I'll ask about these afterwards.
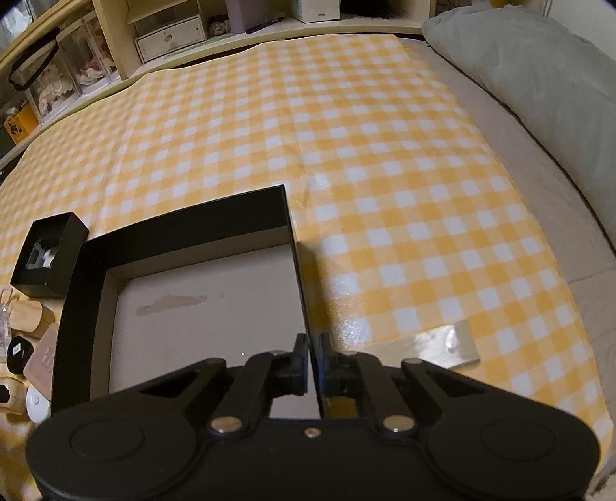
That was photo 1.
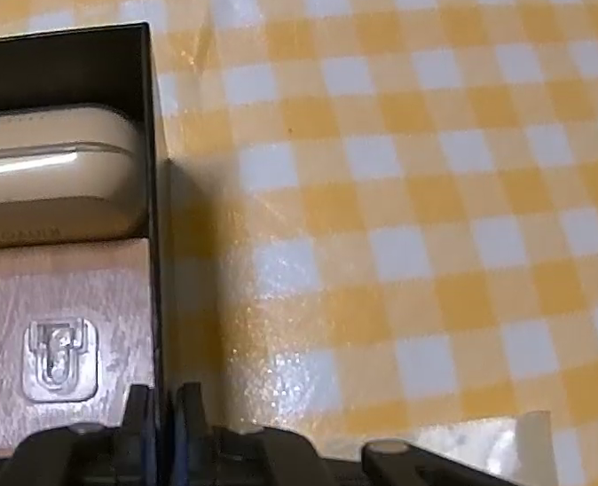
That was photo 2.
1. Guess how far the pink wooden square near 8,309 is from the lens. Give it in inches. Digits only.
7.4
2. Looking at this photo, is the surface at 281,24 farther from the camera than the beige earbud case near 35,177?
yes
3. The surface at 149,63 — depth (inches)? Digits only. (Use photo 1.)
20.4
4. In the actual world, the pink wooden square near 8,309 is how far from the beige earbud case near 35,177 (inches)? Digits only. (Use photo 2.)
1.6
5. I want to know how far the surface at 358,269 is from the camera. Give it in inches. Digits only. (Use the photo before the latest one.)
9.4
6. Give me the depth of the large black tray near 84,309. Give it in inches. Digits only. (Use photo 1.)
7.8
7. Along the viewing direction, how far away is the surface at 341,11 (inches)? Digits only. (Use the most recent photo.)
10.5
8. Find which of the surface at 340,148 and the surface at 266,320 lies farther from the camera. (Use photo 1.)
surface at 340,148
